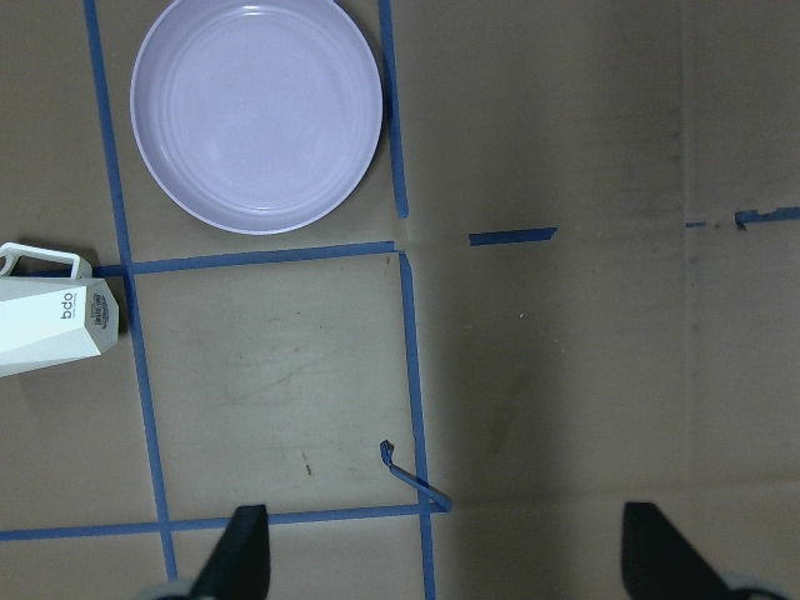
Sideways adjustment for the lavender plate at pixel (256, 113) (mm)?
134 millimeters to the left.
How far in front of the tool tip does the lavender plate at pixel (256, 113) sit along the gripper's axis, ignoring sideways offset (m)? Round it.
~0.33 meters.
